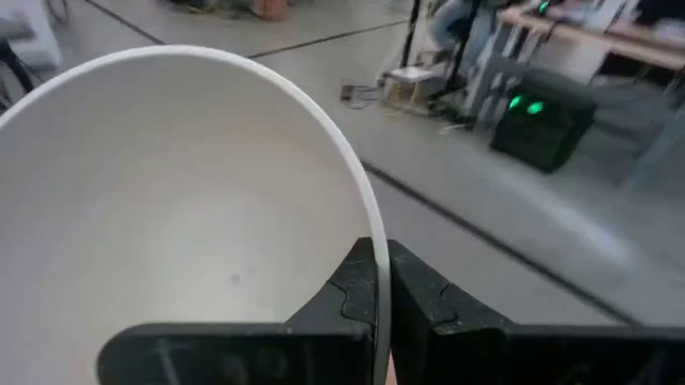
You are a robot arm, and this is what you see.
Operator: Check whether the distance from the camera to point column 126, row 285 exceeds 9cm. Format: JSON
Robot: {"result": true}
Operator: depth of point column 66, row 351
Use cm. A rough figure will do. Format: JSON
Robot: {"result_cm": 14}
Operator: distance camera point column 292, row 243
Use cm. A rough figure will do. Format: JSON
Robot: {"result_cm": 15}
